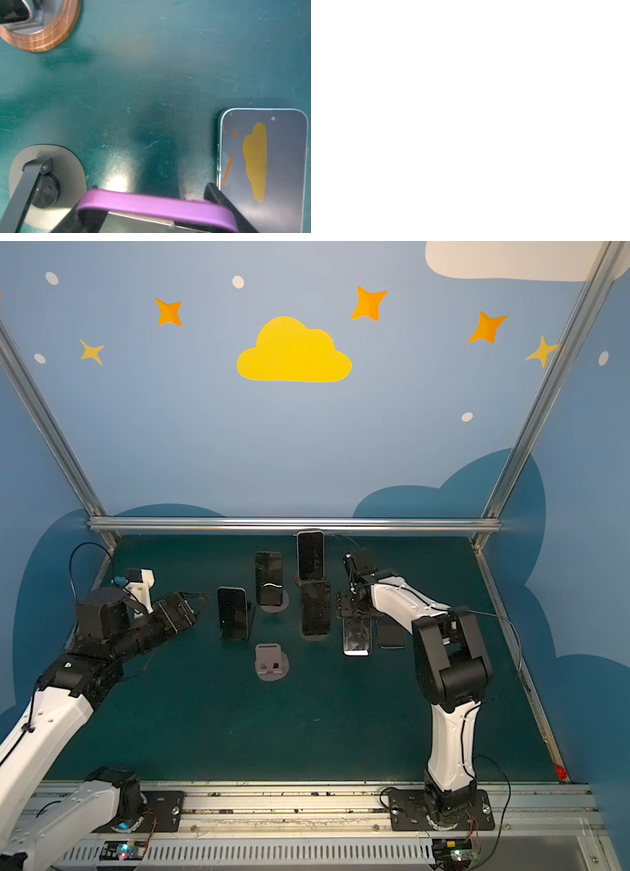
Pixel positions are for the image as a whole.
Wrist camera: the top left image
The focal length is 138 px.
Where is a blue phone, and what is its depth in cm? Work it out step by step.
Location: (262, 171)
Edge pixels: (216, 175), (304, 177)
Apparent size = sqrt((304 - 216)^2 + (177 - 175)^2) = 88 px
Physical size: about 7.7 cm
Distance from the camera = focal length * physical size / apparent size = 138 * 7.7 / 88 = 12.1 cm
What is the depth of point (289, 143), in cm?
12.3
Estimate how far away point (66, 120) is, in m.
0.138
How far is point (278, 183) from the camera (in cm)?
12.4
